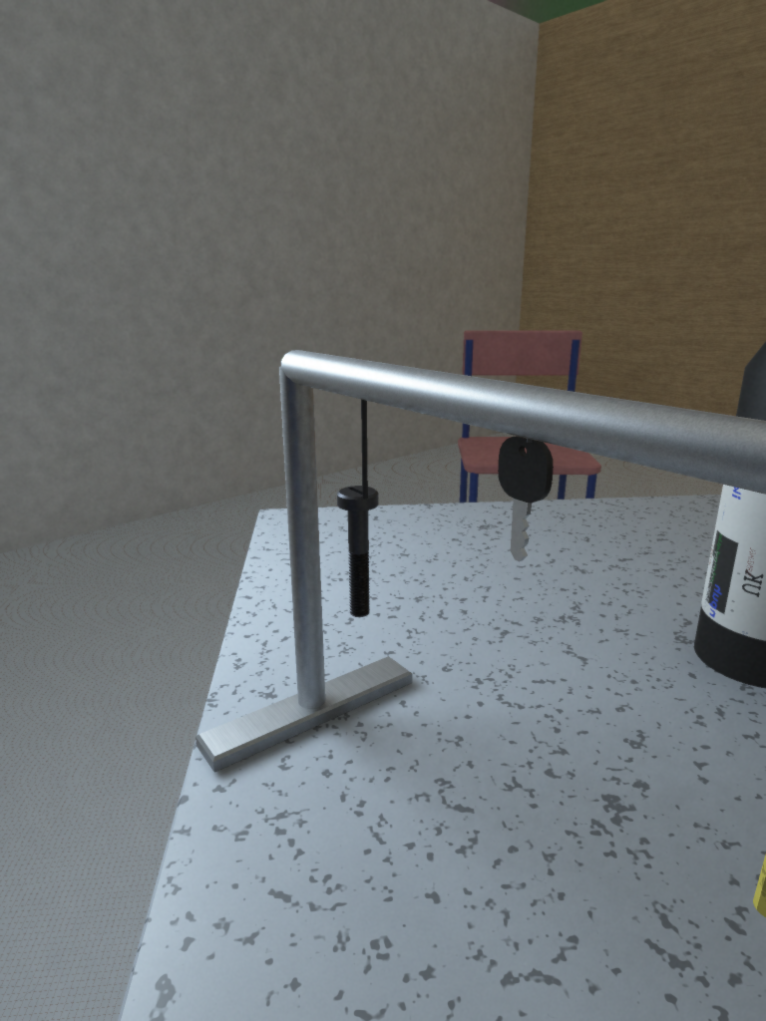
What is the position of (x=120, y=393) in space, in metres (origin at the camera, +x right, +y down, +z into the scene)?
(-1.119, -0.499, 2.703)

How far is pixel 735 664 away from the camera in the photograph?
0.49m

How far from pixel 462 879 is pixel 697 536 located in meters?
0.58

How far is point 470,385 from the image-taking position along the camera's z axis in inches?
9.91

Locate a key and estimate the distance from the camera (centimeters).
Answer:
(524, 484), 24.8 centimeters

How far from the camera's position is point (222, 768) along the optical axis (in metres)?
0.40

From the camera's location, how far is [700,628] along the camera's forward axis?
0.52m

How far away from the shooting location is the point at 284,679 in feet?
1.63

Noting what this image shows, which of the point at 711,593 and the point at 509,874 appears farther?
the point at 711,593

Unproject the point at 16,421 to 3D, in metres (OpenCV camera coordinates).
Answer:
(-1.422, -0.346, 2.463)

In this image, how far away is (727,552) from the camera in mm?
481

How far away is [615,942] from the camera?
11.68 inches

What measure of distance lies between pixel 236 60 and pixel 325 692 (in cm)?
308.0

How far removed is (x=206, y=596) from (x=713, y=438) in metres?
2.14

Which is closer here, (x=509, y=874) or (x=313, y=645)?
(x=509, y=874)

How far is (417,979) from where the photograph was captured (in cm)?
28.1

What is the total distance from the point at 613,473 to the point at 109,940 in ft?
10.62

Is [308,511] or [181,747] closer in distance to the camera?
[308,511]
